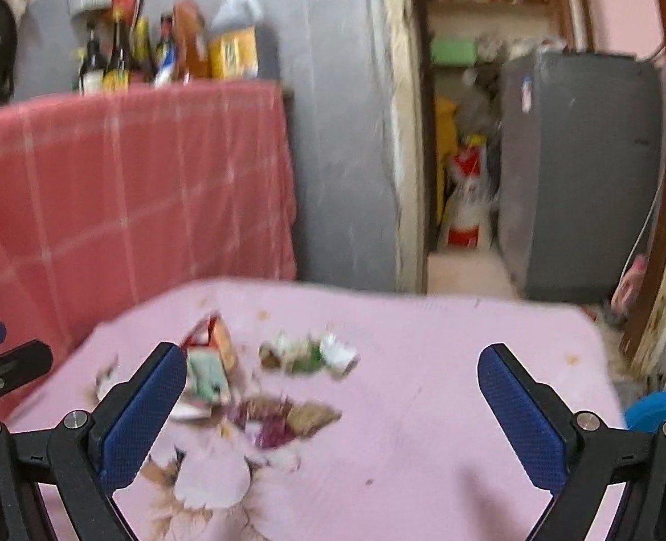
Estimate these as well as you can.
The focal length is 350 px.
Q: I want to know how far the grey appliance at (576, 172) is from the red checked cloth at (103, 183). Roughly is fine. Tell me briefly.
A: 113 centimeters
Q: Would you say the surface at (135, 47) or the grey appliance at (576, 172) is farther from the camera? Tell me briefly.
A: The farther one is the grey appliance at (576, 172).
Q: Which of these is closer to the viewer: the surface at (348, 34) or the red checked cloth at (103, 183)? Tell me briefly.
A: It's the red checked cloth at (103, 183).
